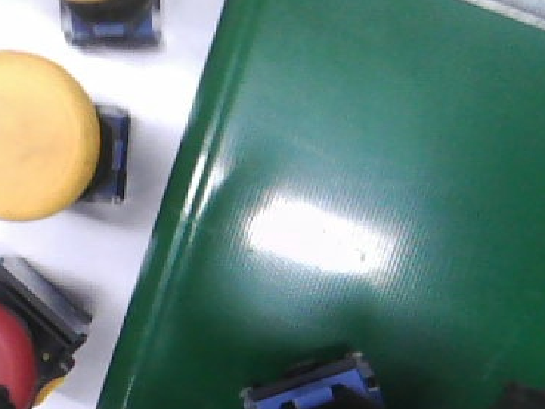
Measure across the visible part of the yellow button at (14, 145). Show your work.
Actual span ≈ 3.7 cm
Edges: (14, 52), (14, 219)
Apparent span = 219 - 52 = 167 px
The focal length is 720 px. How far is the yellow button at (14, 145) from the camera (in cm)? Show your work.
Distance from the camera = focal length · actual span / apparent span = 720 · 3.7 / 167 = 16.0 cm
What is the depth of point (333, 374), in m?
0.163
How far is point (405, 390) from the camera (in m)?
0.183
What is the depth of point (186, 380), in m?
0.179
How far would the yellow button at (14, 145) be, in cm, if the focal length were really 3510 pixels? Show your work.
Distance from the camera = focal length · actual span / apparent span = 3510 · 3.7 / 167 = 77.8 cm
